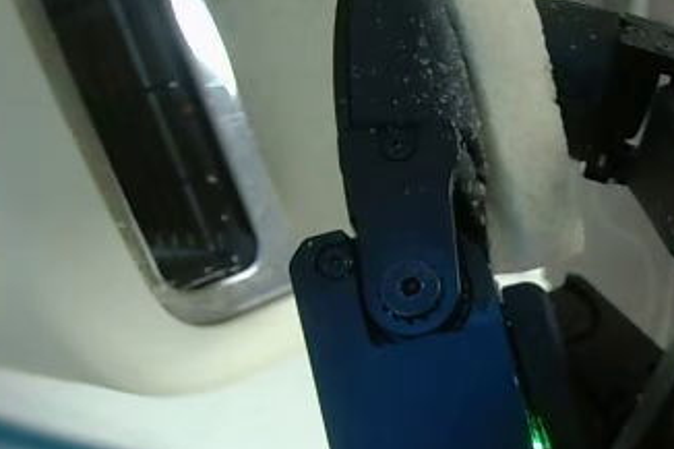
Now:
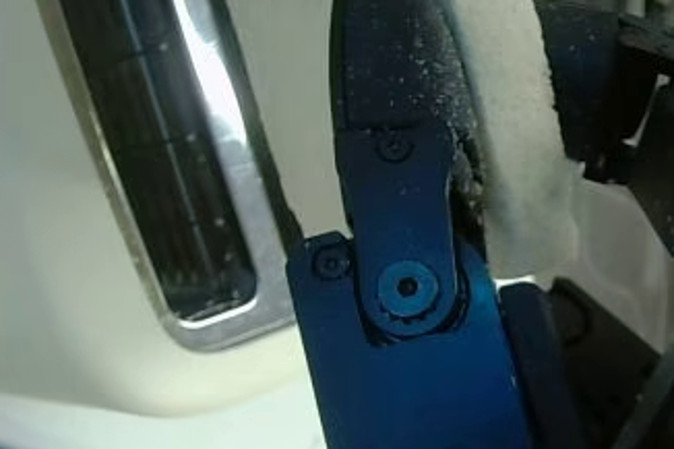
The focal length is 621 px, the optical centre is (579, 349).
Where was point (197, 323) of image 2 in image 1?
[195, 293]
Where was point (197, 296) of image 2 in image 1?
[195, 261]
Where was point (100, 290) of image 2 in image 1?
[86, 256]
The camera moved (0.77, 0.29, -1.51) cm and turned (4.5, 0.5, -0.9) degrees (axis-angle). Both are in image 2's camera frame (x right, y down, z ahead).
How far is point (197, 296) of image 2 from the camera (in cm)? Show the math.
Match in image 1: (195, 261)
Lens distortion: small
Corrected for the turn = (195, 261) rotated by (-4.5, -0.5, 0.9) degrees = (192, 304)
Shift in y = 304 - 296 = 8 px, too small to triangulate
Depth: about 19.2 cm
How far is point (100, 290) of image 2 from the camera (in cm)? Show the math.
Match in image 1: (86, 256)
Lens distortion: small
Corrected for the turn = (86, 256) rotated by (-4.5, -0.5, 0.9) degrees = (83, 297)
Shift in x = 83 - 100 = -17 px
Pixels from centre = 83 - 579 = -496 px
Depth = (focal length * move right - pixels from centre * move ahead) / shift = (621 * 0.77 - (-496) * (-1.51)) / (-17) = (478.17 - 748.96) / (-17) = -270.79 / (-17) = 15.9 cm
